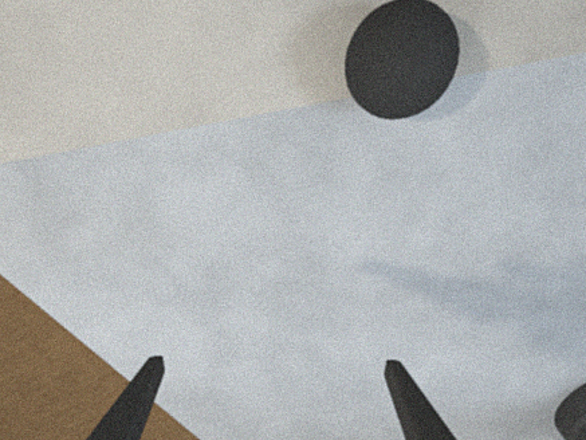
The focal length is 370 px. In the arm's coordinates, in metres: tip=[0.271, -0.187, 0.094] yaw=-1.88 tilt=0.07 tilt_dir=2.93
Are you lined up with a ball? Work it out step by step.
Ball: at (401, 58)
Spot straight below the gripper: (275, 213)
Gap right in the picture: about 0.044 m
Gap up in the picture: about 0.081 m
Picture right, in the arm's axes = (cos(yaw), sin(yaw)) = (cos(-1.88), sin(-1.88)) = (-0.304, -0.953)
Picture up, in the arm's axes = (-sin(yaw), cos(yaw)) = (0.953, -0.304)
Move = gap right * picture right + gap up * picture up = 0.044 * (-0.304, -0.953) + 0.081 * (0.953, -0.304) = (0.064, -0.067) m
Goal = tip + move = (0.271, -0.187) + (0.064, -0.067) = (0.335, -0.254) m
Length of the move = sqrt(0.064^2 + (-0.067)^2) = 0.093 m
Lined up (within 0.02 m)? 0.093 >= 0.02, so no
